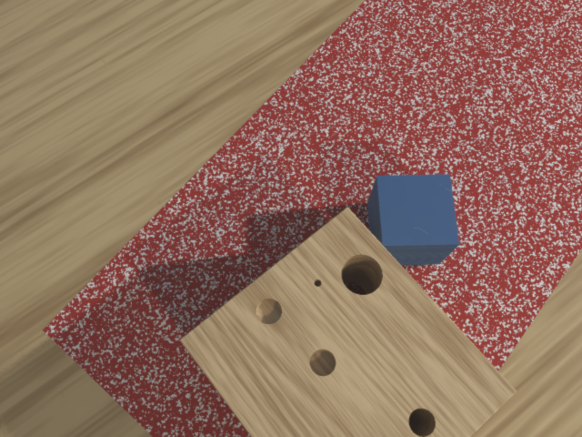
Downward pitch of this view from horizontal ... 70 degrees
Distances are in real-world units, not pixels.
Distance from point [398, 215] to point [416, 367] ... 94 mm
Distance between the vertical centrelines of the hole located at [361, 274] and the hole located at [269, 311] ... 54 mm
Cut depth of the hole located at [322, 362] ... 9 mm
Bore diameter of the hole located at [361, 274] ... 23 mm
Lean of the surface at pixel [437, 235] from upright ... 90 degrees
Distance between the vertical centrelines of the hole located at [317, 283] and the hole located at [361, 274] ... 25 mm
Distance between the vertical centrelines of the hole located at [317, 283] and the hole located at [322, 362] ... 42 mm
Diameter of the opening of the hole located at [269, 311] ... 14 mm
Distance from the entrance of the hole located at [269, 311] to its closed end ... 5 mm
